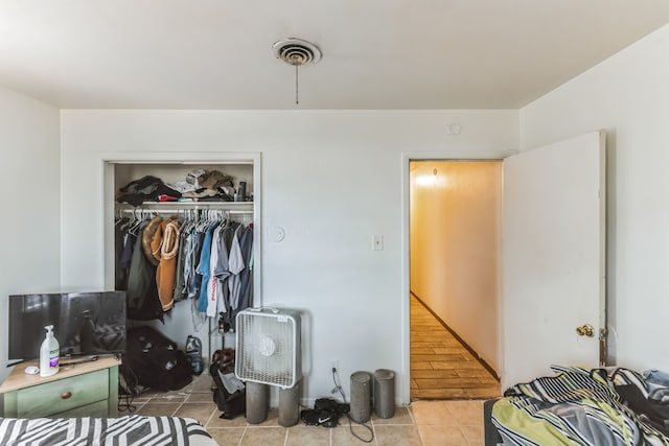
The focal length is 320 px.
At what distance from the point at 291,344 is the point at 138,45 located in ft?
6.48

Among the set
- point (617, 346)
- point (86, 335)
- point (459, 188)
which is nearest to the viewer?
point (617, 346)

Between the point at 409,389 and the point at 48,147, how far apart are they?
3248 mm

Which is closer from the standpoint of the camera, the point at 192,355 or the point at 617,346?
the point at 617,346

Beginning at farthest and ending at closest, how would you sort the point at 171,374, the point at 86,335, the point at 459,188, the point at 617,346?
the point at 459,188 > the point at 171,374 > the point at 86,335 > the point at 617,346

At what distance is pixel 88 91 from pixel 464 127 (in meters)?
2.65

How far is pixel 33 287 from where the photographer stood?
221 cm

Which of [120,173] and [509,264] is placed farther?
[120,173]

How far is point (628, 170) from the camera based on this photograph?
1559mm

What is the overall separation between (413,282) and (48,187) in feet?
18.1

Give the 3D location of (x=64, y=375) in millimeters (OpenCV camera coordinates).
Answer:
(-1584, 895, 1865)

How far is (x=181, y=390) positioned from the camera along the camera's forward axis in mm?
2740

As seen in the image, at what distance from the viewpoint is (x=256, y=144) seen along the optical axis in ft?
8.12

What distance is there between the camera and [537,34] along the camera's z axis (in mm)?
1447

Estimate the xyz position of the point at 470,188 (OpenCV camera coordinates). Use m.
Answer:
(1.48, -0.37, 3.45)

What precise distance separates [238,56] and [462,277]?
10.7ft

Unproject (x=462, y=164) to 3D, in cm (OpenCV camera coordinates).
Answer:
(149, -68, 371)

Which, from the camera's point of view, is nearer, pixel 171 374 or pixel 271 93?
pixel 271 93

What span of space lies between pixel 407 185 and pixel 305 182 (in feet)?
2.57

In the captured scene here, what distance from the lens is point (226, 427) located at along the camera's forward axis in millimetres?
2246

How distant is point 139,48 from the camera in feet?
5.09

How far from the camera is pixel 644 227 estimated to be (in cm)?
149

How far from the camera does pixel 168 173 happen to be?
3.10 meters
